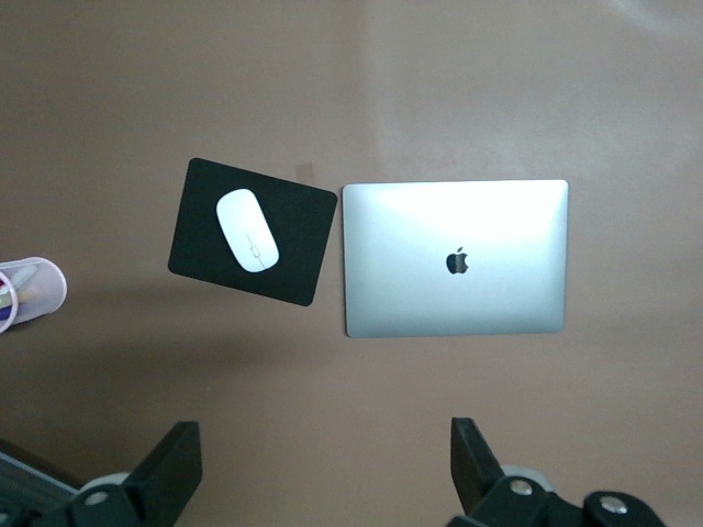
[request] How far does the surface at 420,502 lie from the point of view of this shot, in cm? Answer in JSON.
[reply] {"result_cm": 63.0}
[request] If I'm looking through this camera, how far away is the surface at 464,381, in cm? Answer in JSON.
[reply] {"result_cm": 60.8}
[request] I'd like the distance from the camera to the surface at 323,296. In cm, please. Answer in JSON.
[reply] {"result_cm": 59.4}
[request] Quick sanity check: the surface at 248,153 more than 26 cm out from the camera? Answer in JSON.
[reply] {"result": true}
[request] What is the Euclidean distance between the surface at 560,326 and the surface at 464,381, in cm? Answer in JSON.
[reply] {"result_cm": 15.5}
